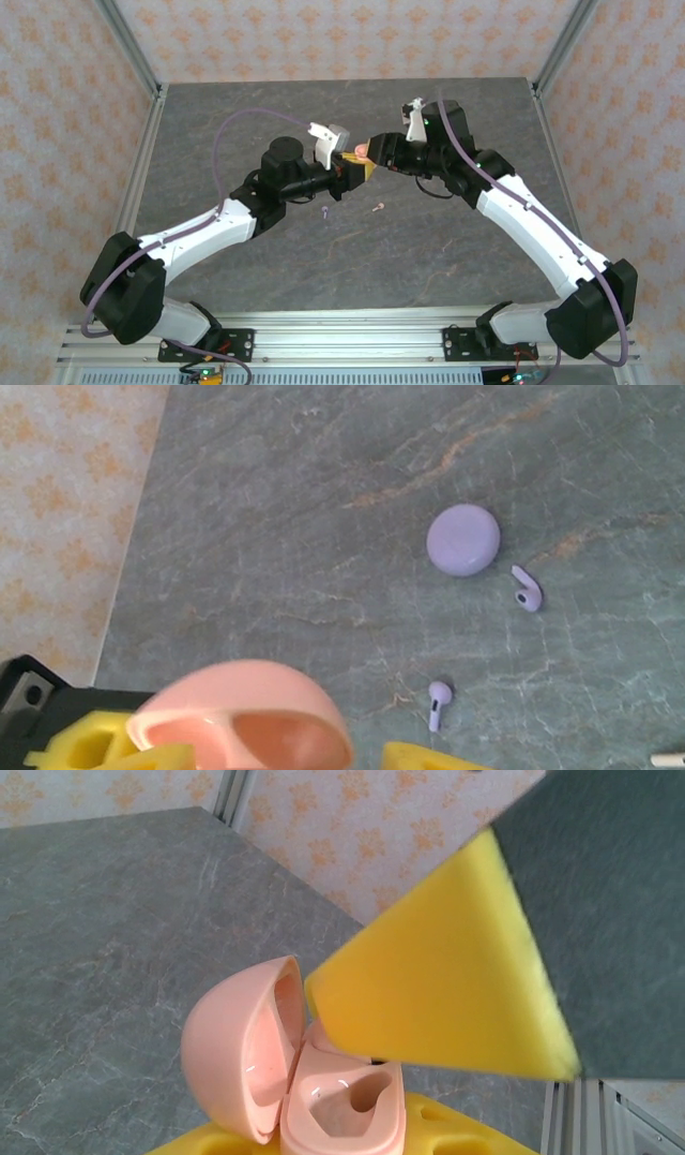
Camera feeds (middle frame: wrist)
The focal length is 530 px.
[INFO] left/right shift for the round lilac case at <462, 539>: Right: 11.7 centimetres
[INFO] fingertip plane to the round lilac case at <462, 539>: 25.3 centimetres
